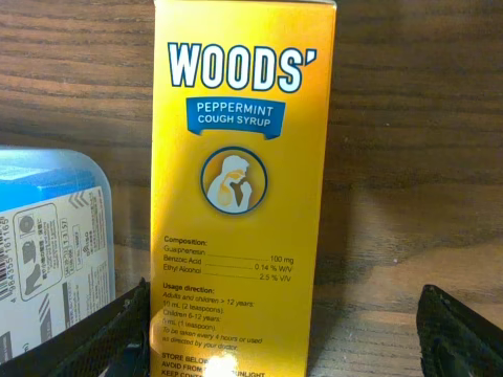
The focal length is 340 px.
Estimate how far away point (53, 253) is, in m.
0.107
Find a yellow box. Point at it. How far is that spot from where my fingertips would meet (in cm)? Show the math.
Where the fingertips would meet: pixel (287, 311), depth ≈ 9.5 cm
Yellow box: pixel (243, 51), depth ≈ 7.4 cm
Forward = object depth - fingertip depth = 7.4 - 9.5 = -2.1 cm
Right of the fingertips ≈ -1.0 cm
Down from the fingertips ≈ -6.4 cm
Total distance = √(forward² + right² + down²) = √((-2.1)² + (-1.0)² + (-6.4)²) = 6.8 cm
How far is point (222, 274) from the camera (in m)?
0.082
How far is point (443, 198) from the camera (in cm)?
13.0
